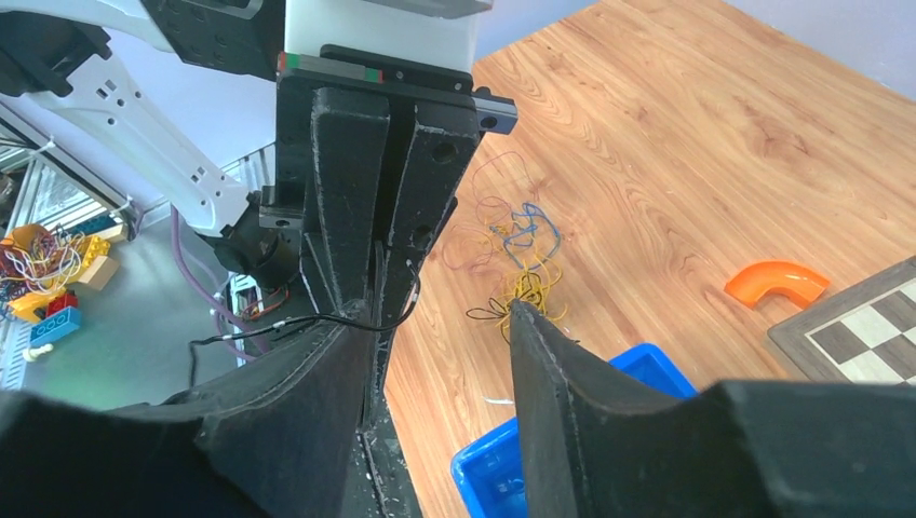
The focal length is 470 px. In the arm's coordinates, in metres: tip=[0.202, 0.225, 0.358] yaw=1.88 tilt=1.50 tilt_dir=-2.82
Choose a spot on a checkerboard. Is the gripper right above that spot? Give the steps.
Checkerboard: at (847, 340)
Where the gripper would land: (537, 491)
Gap right in the image ≈ 0.284 m
Gap up in the image ≈ 0.103 m
Image right, in the arm's axes = (cos(yaw), sin(yaw)) = (cos(1.88), sin(1.88)) = (-0.304, 0.953)
Image up, in the arm's axes = (-sin(yaw), cos(yaw)) = (-0.953, -0.304)
Move = gap right × image right + gap up × image up = 0.284 × (-0.304, 0.953) + 0.103 × (-0.953, -0.304) = (-0.184, 0.239) m
New position = tip + move = (0.202, 0.225) + (-0.184, 0.239) = (0.018, 0.464) m
Distance to move = √((-0.184)² + 0.239²) = 0.302 m
Lined up (within 0.02 m)? 0.302 ≥ 0.02, so no
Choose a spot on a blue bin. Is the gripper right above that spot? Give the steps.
Blue bin: at (487, 461)
Where the gripper would land: (537, 491)
Gap right in the image ≈ -0.033 m
Gap up in the image ≈ 0.014 m
Image right, in the arm's axes = (cos(yaw), sin(yaw)) = (cos(1.88), sin(1.88)) = (-0.304, 0.953)
Image up, in the arm's axes = (-sin(yaw), cos(yaw)) = (-0.953, -0.304)
Move = gap right × image right + gap up × image up = -0.033 × (-0.304, 0.953) + 0.014 × (-0.953, -0.304) = (-0.003, -0.036) m
New position = tip + move = (0.202, 0.225) + (-0.003, -0.036) = (0.199, 0.189) m
Distance to move = √((-0.003)² + (-0.036)²) = 0.036 m
Lined up (within 0.02 m)? 0.036 ≥ 0.02, so no
